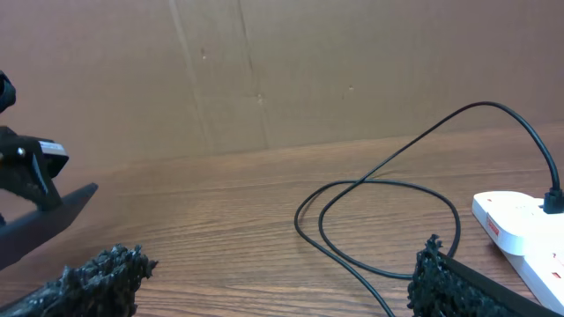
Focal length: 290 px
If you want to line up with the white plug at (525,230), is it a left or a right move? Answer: right
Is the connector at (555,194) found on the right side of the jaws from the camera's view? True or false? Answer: true
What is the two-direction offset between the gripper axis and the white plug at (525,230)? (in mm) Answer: 217 mm right / 92 mm down
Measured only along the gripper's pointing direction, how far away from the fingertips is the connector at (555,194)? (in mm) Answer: about 142 mm
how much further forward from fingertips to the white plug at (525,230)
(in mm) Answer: about 131 mm
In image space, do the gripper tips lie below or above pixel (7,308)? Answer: above
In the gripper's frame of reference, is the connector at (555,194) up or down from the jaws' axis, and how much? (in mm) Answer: 61 mm down
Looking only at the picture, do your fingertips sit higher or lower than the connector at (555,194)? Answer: lower
